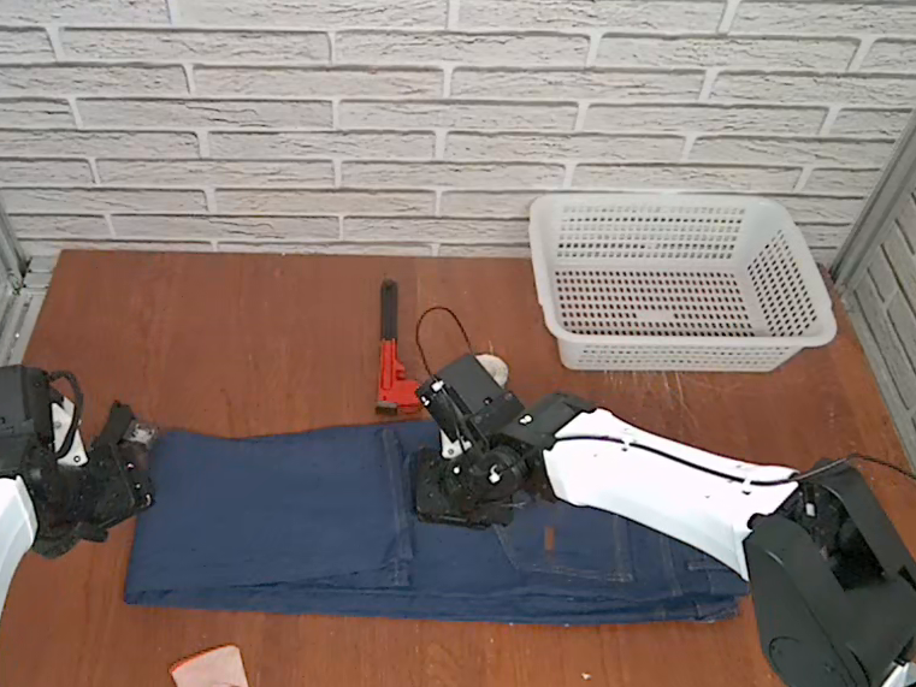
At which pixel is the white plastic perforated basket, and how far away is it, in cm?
(720, 282), 124.1 cm
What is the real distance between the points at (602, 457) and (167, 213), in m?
0.80
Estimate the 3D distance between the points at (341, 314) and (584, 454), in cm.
61.0
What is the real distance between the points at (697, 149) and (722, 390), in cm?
31.7
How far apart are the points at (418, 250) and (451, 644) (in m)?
0.58
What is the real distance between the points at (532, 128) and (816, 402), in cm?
50.4
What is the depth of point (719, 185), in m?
1.19
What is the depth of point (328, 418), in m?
1.08
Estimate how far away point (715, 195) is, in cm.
119.5
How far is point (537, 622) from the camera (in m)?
0.91
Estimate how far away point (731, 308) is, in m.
1.21
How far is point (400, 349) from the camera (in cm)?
116.1
